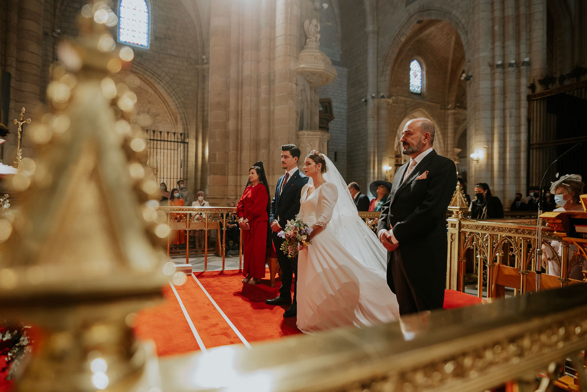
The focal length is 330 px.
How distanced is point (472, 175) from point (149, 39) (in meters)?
15.7

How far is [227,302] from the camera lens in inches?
167

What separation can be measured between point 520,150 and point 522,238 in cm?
1093

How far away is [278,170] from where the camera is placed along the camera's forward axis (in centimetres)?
749

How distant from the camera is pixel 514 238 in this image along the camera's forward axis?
3.45 m

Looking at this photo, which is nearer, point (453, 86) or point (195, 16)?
point (195, 16)

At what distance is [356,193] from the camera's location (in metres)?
6.76

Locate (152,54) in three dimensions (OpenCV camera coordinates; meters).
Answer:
(-6.79, -6.80, 16.17)

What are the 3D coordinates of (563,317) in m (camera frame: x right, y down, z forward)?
(0.70, 0.31, 0.87)

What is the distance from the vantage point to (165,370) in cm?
50

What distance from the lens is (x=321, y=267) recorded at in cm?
319

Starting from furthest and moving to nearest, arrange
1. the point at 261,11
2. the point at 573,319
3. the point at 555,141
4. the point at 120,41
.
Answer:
1. the point at 120,41
2. the point at 555,141
3. the point at 261,11
4. the point at 573,319

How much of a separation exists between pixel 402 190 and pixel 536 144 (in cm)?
1269

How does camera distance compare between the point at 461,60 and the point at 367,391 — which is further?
the point at 461,60

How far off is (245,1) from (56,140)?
8670 mm

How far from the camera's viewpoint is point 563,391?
7.80 ft

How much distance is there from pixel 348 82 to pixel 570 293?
21973mm

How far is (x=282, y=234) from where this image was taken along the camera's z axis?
10.8 feet

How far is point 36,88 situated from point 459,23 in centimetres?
1617

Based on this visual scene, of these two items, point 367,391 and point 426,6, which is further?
point 426,6

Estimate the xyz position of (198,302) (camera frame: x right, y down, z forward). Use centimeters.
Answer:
(-119, 133, 421)

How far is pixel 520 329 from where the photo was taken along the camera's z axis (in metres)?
0.77

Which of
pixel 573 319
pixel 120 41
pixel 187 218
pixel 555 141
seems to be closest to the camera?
pixel 573 319
